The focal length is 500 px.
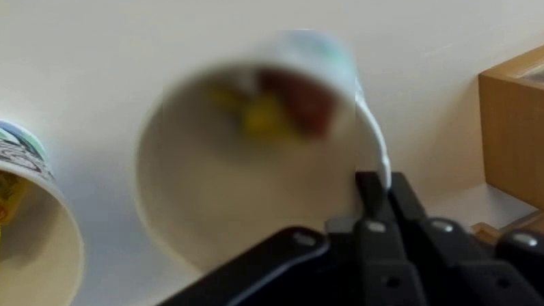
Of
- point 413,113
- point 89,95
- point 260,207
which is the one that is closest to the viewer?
point 260,207

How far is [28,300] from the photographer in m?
0.230

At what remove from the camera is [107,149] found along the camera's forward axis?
314 mm

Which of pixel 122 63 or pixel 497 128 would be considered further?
pixel 497 128

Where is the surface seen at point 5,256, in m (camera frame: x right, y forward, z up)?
(-0.135, 0.259, -0.053)

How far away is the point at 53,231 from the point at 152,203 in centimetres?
11.4

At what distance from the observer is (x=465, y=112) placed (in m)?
0.428

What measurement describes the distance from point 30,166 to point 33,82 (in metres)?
0.089

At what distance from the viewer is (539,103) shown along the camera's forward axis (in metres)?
0.372

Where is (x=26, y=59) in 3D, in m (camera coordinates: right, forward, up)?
(-0.135, 0.281, 0.052)

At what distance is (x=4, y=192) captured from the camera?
260mm

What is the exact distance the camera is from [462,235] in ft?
0.404

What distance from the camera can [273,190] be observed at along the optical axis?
20.4 centimetres

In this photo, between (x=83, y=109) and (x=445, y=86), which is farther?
(x=445, y=86)

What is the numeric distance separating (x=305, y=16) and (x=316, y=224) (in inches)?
7.45

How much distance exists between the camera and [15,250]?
0.263 m

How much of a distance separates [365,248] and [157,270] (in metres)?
0.267

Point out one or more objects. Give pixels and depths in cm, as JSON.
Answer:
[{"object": "cup", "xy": [214, 199], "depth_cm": 19.4}, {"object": "tea box", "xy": [536, 130], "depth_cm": 38.5}]
